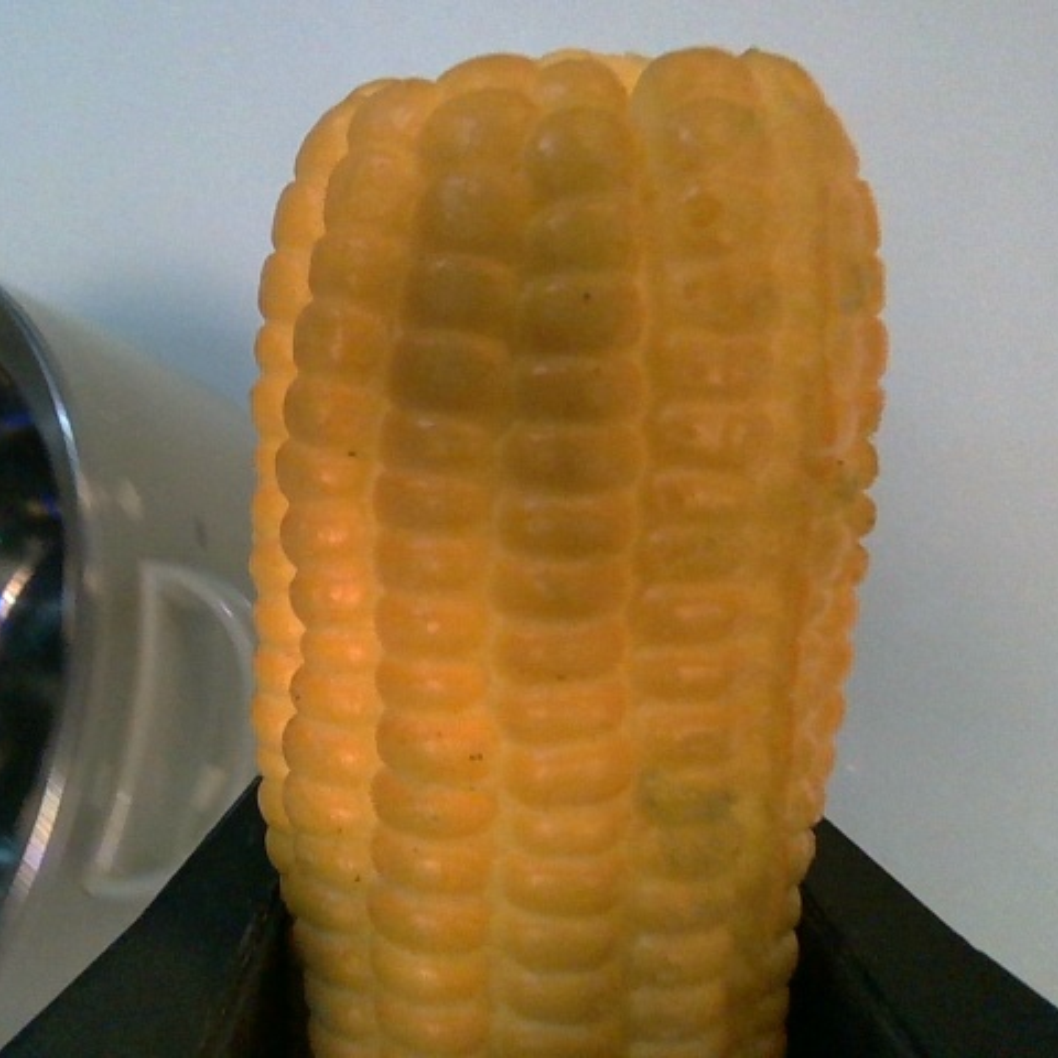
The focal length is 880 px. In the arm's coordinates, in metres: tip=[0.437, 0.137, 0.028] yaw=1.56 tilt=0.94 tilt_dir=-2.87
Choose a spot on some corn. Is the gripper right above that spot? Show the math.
Corn: pixel (569, 571)
Where the gripper would land: (505, 736)
Error right in the image ≈ 0.016 m
Error up in the image ≈ 0.005 m
Image right, in the arm's axes = (cos(yaw), sin(yaw)) = (cos(1.56), sin(1.56)) = (0.011, 1.000)
Image up, in the arm's axes = (-sin(yaw), cos(yaw)) = (-1.000, 0.011)
Move = error right × image right + error up × image up = 0.016 × (0.011, 1.000) + 0.005 × (-1.000, 0.011) = (-0.005, 0.016) m
Target = tip + move = (0.437, 0.137) + (-0.005, 0.016) = (0.432, 0.153) m
Distance to move = √((-0.005)² + 0.016²) = 0.017 m
Lined up (within 0.02 m)? 0.017 < 0.02, so yes
